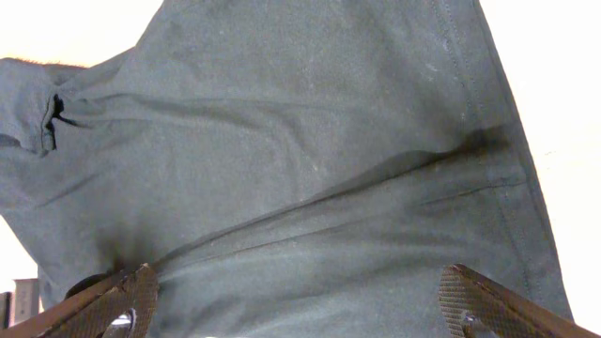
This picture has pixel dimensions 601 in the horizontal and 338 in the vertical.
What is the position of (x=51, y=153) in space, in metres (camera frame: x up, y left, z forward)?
(0.018, 0.312, 0.382)

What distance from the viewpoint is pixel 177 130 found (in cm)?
28.9

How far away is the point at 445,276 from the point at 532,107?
5.56 inches

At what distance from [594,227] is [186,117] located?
0.308 meters

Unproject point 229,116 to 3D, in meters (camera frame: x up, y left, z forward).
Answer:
(0.044, 0.058, 0.262)

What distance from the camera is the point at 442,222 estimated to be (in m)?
0.213

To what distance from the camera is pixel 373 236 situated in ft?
0.775

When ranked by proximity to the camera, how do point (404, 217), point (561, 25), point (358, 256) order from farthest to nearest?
point (358, 256)
point (404, 217)
point (561, 25)

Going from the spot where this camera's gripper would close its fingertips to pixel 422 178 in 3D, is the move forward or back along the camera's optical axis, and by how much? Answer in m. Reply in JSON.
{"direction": "forward", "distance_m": 0.117}

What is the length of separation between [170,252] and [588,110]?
1.204 ft

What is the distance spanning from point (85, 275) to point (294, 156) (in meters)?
0.375

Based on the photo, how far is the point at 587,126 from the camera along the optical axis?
16.9cm

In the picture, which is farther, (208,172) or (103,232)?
(103,232)

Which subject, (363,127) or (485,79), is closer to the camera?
(485,79)

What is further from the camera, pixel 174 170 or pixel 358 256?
pixel 174 170

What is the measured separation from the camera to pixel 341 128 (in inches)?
8.88

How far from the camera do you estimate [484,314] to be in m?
0.075

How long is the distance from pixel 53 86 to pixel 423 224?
0.409 metres

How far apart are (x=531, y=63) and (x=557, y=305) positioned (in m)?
0.155

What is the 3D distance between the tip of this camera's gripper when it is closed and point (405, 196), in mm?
147

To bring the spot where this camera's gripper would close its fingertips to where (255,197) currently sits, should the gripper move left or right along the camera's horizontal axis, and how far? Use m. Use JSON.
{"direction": "left", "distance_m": 0.037}

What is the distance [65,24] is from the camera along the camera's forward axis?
0.316 m

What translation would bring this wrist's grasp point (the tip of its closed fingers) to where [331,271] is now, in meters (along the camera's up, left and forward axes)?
(-0.054, -0.029, 0.164)

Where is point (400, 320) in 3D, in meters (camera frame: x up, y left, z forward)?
(-0.124, -0.083, 0.245)

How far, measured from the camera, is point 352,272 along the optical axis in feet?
0.825

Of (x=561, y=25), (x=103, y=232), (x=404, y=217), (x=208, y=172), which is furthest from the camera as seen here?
(x=103, y=232)

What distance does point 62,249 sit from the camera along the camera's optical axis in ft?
1.407
